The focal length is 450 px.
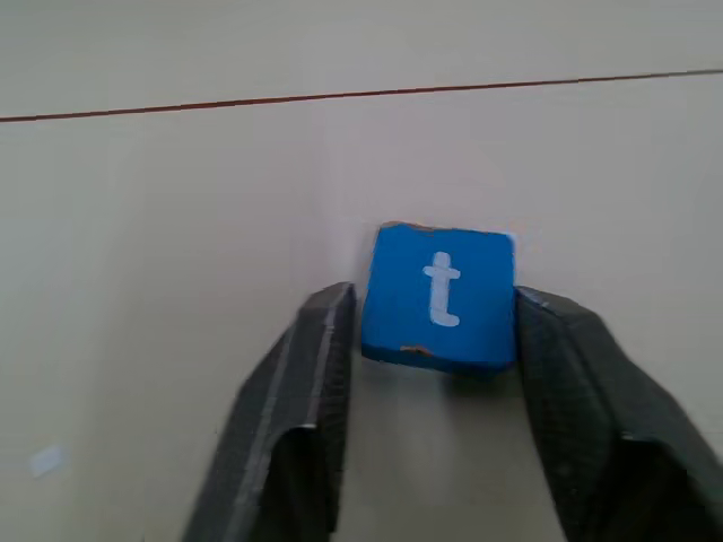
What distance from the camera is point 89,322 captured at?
10.6 centimetres

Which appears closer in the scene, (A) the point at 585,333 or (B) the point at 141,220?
(A) the point at 585,333

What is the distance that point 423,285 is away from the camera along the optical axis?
10.0 centimetres

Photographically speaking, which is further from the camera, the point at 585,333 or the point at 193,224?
the point at 193,224

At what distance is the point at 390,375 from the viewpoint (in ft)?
0.324

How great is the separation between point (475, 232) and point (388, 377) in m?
0.040

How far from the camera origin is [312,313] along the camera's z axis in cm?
8.6

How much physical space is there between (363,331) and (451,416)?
0.085 ft

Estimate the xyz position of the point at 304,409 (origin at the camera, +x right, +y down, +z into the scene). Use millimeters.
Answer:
(-7, 19, 62)

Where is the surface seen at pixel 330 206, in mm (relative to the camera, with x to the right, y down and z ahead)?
(-7, -17, 120)

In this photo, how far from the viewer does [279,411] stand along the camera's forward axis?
63mm

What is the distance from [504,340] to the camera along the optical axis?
9.2 centimetres

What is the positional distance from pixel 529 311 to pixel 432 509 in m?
0.042

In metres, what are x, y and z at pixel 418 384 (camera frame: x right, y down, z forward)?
(0.014, 0.025, 0.098)

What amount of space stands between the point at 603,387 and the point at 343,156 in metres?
0.090

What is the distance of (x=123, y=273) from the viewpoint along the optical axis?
4.43 inches

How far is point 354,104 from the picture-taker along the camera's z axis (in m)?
0.136

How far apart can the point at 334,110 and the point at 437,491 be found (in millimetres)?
107

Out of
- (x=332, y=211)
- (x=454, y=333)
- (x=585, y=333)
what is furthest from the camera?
(x=332, y=211)

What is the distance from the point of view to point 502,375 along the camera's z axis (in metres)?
0.100

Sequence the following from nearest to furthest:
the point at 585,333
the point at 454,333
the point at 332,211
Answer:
the point at 585,333, the point at 454,333, the point at 332,211

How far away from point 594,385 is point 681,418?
11mm
